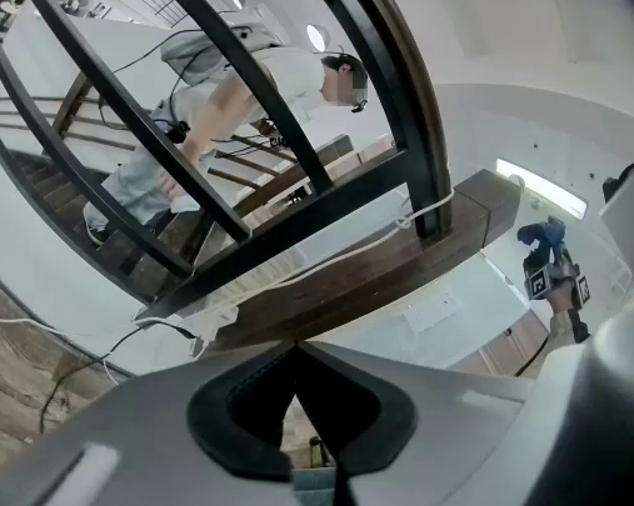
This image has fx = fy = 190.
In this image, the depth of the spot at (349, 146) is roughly 1.6 m.
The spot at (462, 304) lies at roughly 2.0 m from the camera.
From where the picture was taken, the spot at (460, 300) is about 2.0 m away.
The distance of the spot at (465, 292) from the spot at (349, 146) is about 2.2 m.
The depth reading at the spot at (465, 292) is 2.0 m.
